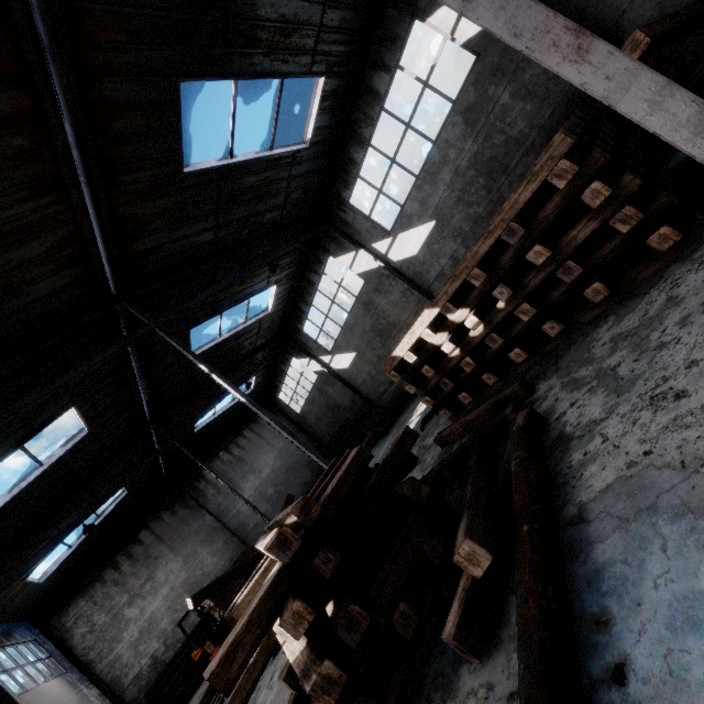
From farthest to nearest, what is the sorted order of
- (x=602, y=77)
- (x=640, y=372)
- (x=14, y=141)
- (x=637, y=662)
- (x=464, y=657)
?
(x=14, y=141) > (x=640, y=372) > (x=464, y=657) > (x=602, y=77) > (x=637, y=662)

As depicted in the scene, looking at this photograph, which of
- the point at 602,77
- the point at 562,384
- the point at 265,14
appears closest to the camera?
the point at 602,77

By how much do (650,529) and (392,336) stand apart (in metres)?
13.9

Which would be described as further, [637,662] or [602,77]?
[602,77]

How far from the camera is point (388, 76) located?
1014 centimetres

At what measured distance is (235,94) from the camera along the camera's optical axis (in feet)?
26.4

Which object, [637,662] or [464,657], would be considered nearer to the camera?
[637,662]

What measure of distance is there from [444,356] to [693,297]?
4107 mm

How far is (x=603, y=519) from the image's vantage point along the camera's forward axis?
103 inches

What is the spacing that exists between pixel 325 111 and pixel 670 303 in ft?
34.3

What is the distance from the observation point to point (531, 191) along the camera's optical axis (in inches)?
179

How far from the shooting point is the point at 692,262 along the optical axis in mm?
3850

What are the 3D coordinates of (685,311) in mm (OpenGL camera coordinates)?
(3210, 386, -3385)

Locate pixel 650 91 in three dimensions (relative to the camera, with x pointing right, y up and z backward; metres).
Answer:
(1.98, 1.72, -2.33)

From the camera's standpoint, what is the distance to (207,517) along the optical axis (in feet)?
68.8

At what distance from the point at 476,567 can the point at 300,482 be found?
2282cm

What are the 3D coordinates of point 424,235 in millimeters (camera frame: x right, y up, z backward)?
(2536, 4085, -12391)

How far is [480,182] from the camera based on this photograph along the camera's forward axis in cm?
1048

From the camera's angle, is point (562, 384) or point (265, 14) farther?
point (265, 14)

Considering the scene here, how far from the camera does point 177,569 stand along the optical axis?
19188 mm

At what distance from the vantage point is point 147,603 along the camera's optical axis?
18031 mm

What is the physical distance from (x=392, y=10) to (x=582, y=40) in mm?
9718

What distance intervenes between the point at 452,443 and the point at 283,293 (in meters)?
12.2
